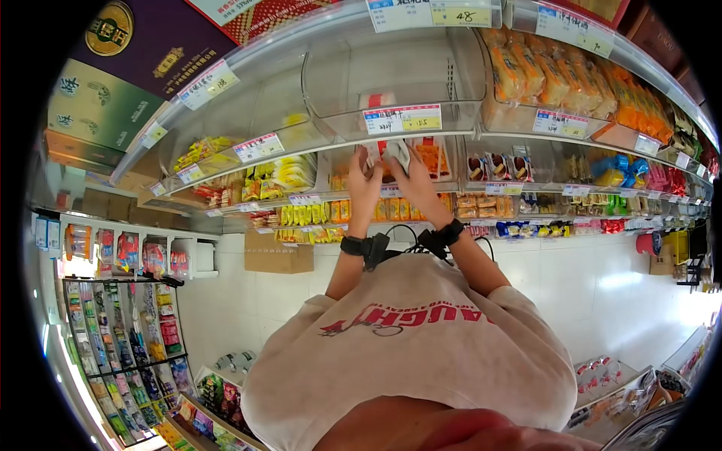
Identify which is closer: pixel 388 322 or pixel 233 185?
pixel 388 322

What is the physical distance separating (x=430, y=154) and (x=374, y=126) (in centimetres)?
36.3

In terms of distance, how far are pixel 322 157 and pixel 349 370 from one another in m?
0.573

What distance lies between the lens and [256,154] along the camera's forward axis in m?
0.361

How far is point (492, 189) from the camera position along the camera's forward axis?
52.7 cm

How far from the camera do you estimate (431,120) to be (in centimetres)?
28.3

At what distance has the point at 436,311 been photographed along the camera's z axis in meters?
0.304

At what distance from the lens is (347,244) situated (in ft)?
1.491

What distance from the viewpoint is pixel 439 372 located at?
192 mm

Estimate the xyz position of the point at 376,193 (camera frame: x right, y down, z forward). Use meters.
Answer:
(-0.001, -0.075, 0.453)

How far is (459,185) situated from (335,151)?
1.353 feet

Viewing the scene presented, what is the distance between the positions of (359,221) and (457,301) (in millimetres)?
234

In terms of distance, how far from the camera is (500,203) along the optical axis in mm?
776

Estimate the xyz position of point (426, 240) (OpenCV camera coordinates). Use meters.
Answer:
(0.100, 0.019, 0.463)

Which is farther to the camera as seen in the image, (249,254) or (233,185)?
(249,254)

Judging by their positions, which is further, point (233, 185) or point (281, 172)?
point (233, 185)

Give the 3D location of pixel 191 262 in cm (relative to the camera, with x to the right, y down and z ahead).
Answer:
(-184.1, 30.8, 172.8)

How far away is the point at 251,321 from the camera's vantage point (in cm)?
209.5

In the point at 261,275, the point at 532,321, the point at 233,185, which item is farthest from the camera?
the point at 261,275

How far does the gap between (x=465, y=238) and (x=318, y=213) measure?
65.6 centimetres

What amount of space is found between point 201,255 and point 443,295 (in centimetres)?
246.4

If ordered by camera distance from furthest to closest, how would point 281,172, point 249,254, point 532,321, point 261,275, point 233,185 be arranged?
point 261,275
point 249,254
point 233,185
point 281,172
point 532,321

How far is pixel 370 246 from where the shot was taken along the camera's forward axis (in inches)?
18.35
